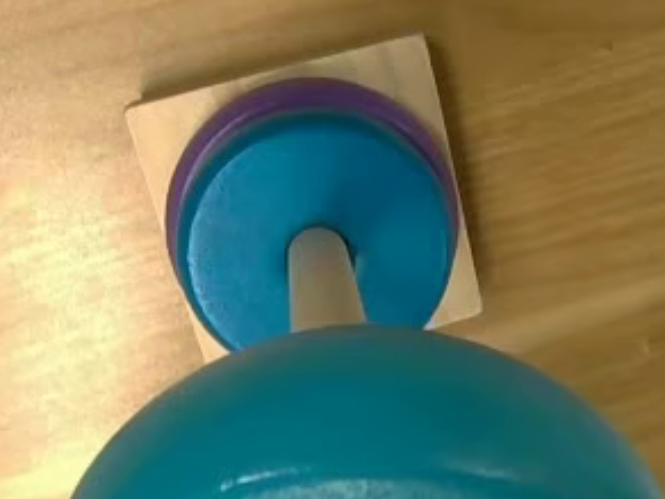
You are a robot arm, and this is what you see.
What distance is the peg at pixel x=324, y=283 from the camera at? -> 172 mm
how far away is pixel x=540, y=477 from the camera in this shot -> 72 mm
I'd like to know the distance between the peg at pixel x=324, y=283 and pixel x=606, y=388. -> 160 mm
Give me the range from the camera to pixel x=260, y=115. -> 217 mm
